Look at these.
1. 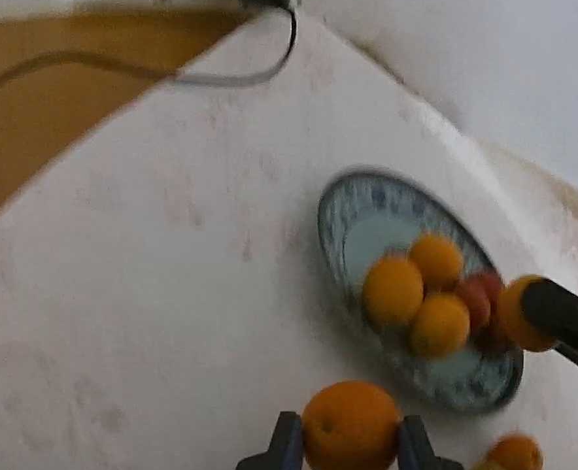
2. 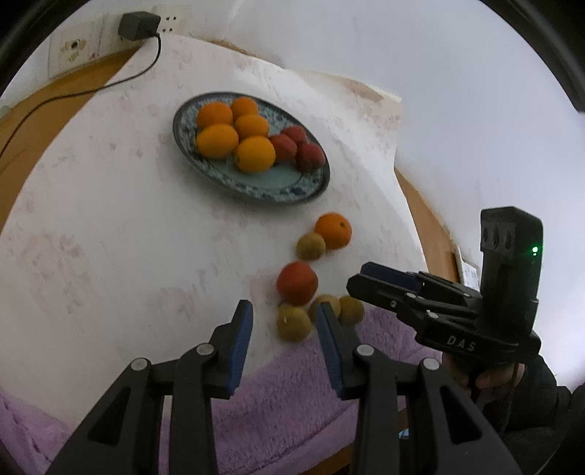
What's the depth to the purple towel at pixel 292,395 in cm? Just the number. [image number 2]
12.9
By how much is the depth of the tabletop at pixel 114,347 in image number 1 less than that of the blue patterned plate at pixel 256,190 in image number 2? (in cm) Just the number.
5.2
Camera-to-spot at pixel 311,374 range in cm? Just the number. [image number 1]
17.0
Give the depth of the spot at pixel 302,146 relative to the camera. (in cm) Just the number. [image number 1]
28.1
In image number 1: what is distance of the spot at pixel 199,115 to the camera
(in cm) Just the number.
24.6
